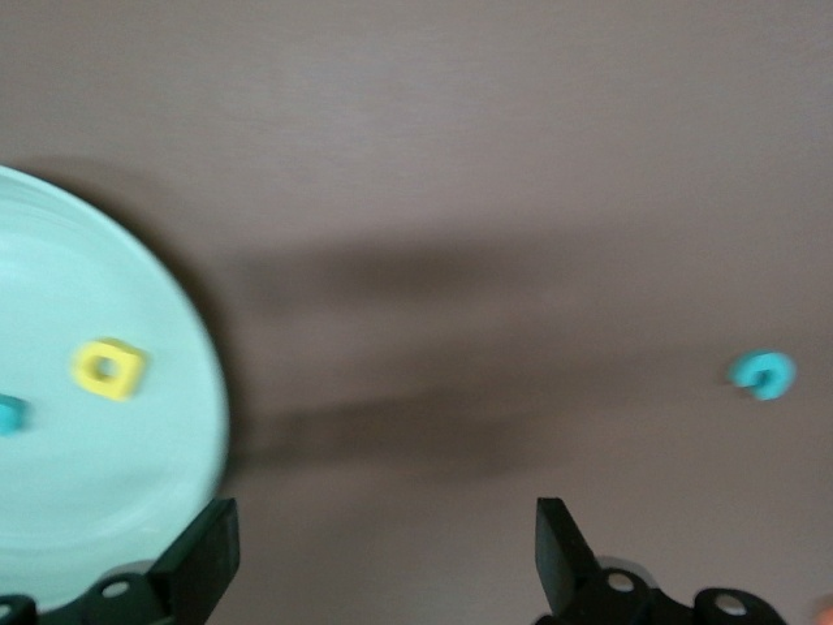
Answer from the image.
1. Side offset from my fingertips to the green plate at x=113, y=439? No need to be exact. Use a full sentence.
Seen from the wrist camera, the green plate is offset from the fingertips by 5 inches to the left.
